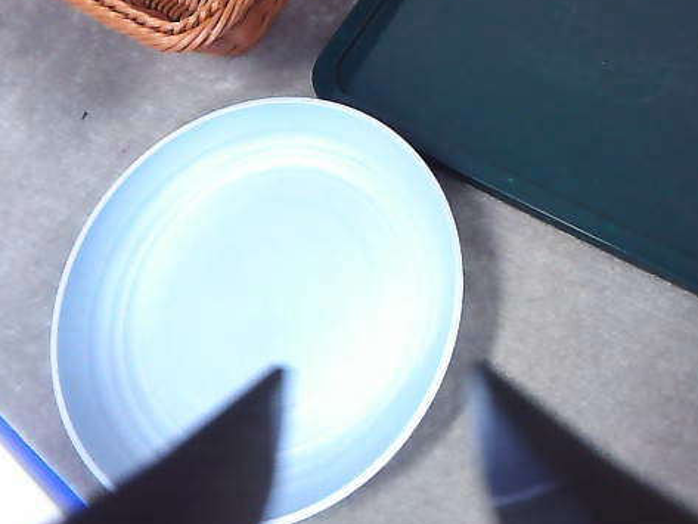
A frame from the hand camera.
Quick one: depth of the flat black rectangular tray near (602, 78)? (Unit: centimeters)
29.8
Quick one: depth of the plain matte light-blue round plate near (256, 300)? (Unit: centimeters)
32.3
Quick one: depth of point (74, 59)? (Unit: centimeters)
41.7
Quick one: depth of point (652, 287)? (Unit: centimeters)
26.6
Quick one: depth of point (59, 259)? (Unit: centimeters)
36.9
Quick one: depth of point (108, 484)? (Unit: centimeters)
28.5
